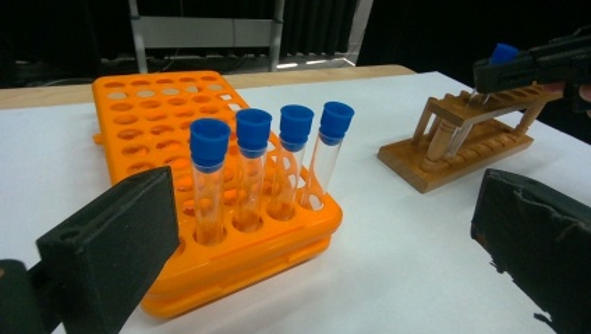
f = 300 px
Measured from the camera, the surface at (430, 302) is 0.207 meters away.
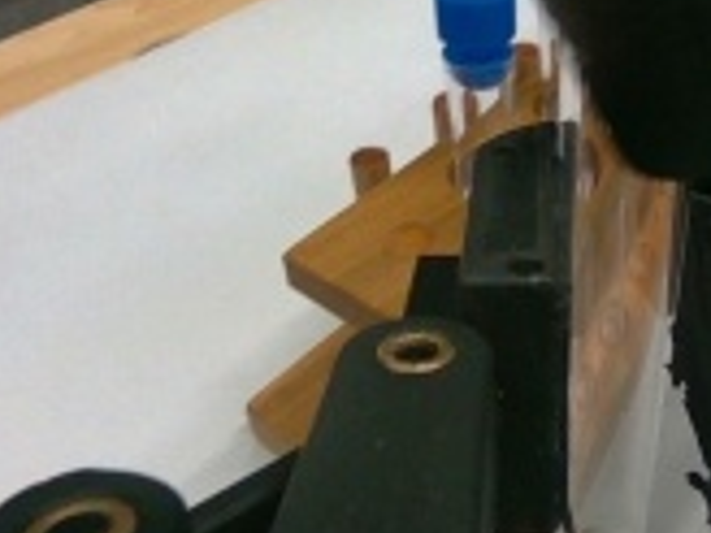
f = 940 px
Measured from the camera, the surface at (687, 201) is 0.082 meters away.
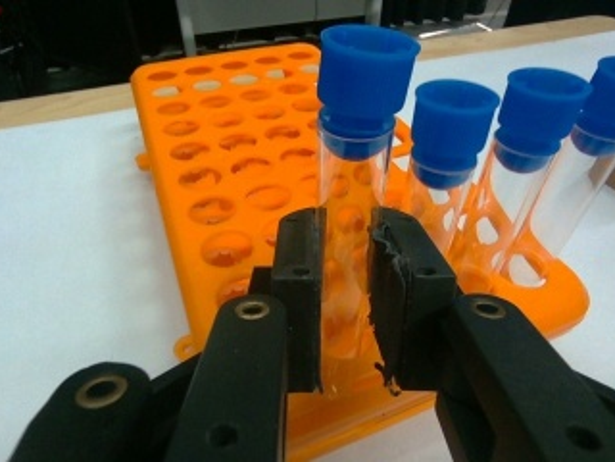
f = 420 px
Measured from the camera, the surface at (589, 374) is 0.165 meters away.
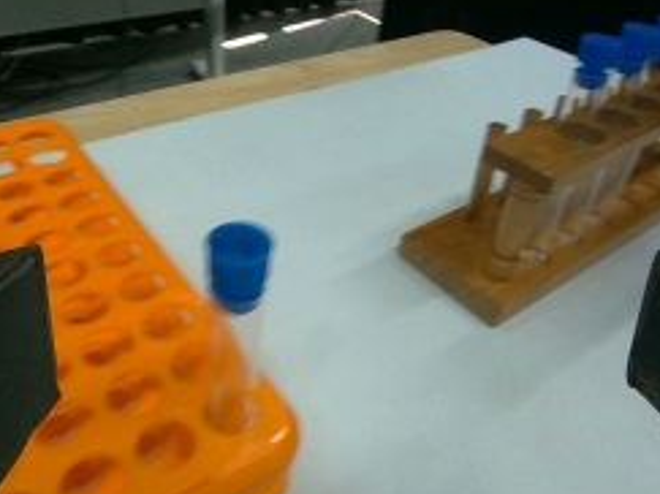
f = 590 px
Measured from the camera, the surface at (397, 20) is 1.550 meters away.
